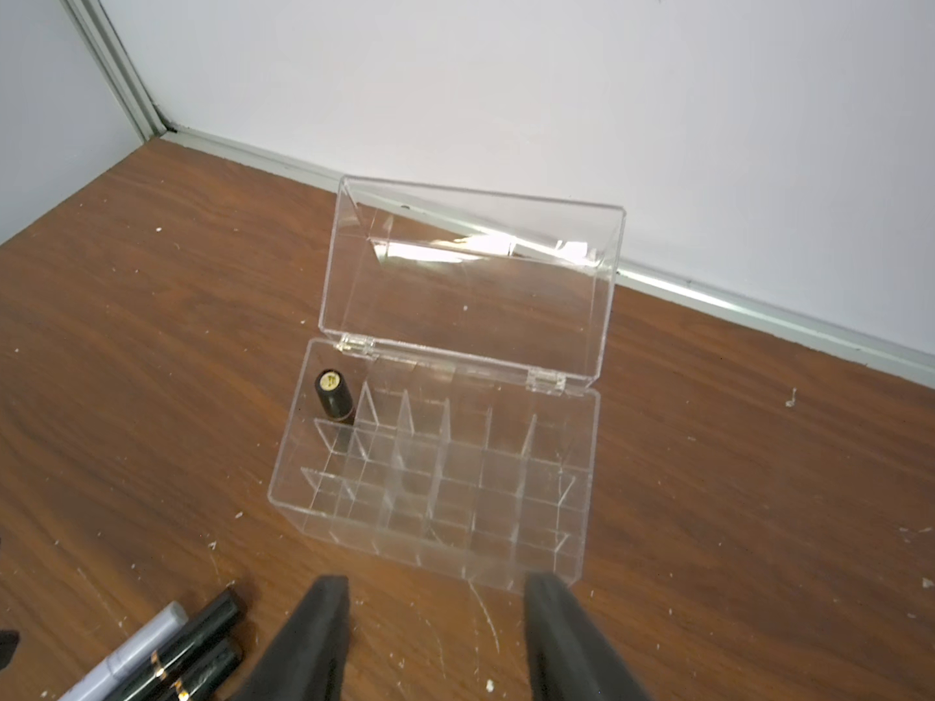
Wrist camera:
Measured sideways from the fingers, the position of the organizer at [484, 502] is 4.9 centimeters to the right.
